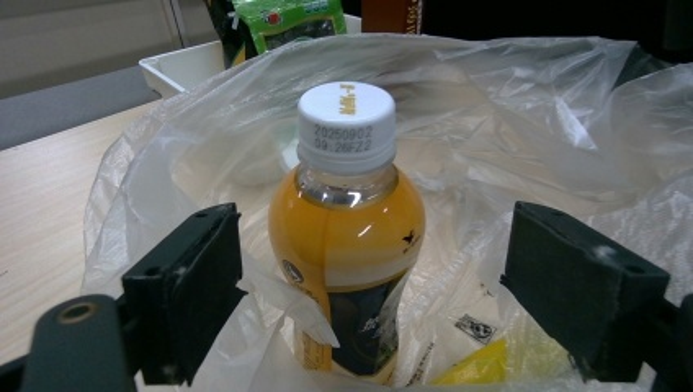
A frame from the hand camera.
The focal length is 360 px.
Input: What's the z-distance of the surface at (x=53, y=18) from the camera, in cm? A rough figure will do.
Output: 117cm.
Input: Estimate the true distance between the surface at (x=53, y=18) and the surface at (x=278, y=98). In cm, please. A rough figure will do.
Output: 144cm.
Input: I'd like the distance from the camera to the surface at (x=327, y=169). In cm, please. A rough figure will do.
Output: 11cm.
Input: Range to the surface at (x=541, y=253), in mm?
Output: 83mm.
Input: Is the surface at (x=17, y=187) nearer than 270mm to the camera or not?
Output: Nope.
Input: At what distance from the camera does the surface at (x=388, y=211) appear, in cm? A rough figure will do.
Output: 12cm.
